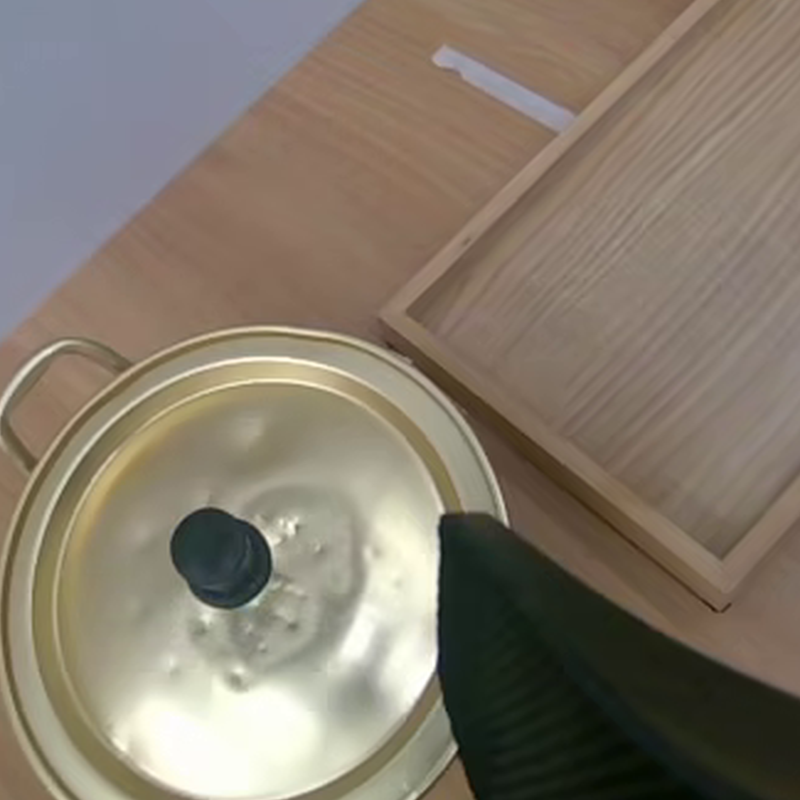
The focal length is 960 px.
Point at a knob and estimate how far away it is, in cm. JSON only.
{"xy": [220, 557], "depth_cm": 27.4}
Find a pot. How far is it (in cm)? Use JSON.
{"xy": [67, 675], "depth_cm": 30.4}
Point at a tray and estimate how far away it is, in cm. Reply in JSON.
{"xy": [742, 244], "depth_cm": 36.8}
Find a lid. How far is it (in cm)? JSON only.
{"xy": [296, 665], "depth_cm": 28.1}
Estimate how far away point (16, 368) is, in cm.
45.3
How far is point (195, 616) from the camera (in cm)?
29.5
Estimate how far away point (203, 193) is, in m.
0.469
